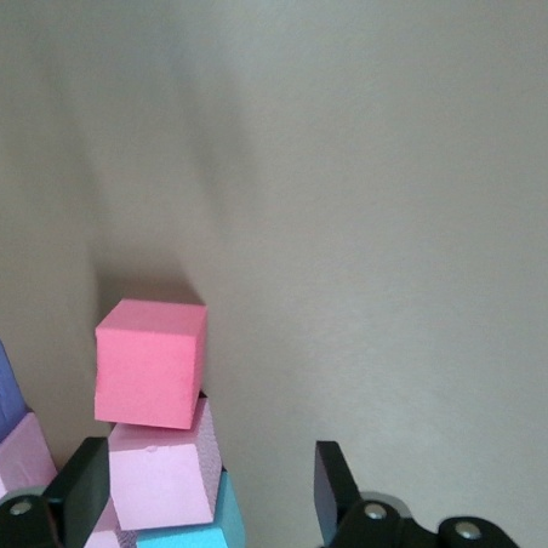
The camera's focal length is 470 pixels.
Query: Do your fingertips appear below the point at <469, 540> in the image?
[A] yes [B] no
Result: B
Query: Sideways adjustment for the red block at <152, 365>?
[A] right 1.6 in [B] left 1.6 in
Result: B
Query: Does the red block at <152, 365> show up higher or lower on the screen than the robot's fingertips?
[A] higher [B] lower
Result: A
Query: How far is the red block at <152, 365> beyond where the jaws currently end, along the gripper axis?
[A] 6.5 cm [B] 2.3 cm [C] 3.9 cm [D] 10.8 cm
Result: D
